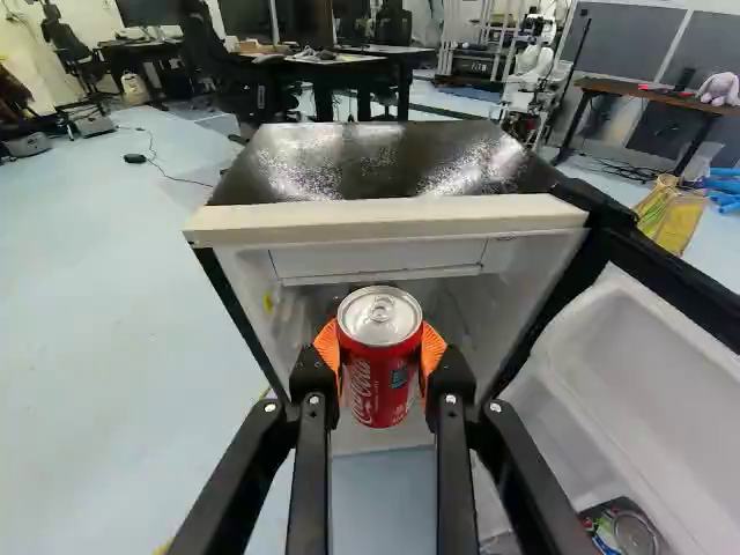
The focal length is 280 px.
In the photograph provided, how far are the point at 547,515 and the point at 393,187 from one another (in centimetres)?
32.8

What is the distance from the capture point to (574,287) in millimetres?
351

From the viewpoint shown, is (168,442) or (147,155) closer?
(168,442)

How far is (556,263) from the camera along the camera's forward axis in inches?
14.17

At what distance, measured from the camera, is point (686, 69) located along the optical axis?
1.985 meters

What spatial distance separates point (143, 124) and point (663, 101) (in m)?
5.429

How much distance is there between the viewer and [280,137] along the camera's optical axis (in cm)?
48.2

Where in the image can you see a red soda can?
(379, 364)

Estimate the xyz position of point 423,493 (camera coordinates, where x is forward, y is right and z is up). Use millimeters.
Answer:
(774, 120, -571)

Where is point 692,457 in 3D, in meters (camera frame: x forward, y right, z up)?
(0.249, 0.296, -0.159)

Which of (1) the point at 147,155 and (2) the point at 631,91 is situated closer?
(2) the point at 631,91

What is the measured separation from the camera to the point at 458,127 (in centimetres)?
53.0

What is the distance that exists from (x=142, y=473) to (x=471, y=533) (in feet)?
3.667

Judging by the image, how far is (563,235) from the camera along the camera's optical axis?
338 millimetres

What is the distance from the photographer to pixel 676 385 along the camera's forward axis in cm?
25.6

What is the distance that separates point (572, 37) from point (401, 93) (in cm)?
145.6

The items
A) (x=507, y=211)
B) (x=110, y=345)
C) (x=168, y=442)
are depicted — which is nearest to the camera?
(x=507, y=211)

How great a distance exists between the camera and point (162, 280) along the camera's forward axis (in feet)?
4.525
